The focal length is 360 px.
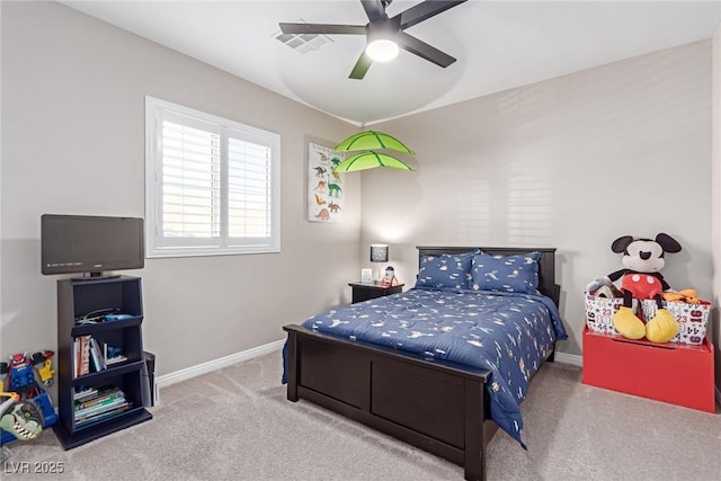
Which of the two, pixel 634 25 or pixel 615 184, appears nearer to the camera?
pixel 634 25

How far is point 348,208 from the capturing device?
4.90 meters

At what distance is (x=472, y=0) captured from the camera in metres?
2.38

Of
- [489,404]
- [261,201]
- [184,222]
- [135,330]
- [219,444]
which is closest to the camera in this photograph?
[489,404]

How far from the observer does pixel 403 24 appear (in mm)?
2172

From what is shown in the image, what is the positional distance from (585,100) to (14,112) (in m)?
4.49

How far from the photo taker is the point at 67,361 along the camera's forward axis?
2.21 meters

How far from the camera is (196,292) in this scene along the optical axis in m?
3.18

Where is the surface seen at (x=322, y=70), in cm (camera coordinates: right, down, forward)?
(-36, -160, 339)

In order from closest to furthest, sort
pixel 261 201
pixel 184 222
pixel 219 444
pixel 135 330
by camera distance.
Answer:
pixel 219 444 → pixel 135 330 → pixel 184 222 → pixel 261 201

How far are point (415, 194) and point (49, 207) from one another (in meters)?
3.55

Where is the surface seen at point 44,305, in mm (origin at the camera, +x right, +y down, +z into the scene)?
(-2078, 430, 2361)

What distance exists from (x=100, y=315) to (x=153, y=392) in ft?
2.18

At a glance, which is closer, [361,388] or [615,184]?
[361,388]

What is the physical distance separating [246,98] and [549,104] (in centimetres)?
304

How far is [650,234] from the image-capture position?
3.12 metres

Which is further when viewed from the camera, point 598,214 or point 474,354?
point 598,214

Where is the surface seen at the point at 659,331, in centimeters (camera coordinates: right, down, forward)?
(219, 67, 263)

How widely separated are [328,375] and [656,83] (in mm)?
3648

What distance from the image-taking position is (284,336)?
3.99m

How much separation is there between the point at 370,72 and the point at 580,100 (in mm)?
2038

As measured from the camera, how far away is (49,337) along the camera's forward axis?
238cm

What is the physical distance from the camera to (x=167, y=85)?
298 centimetres
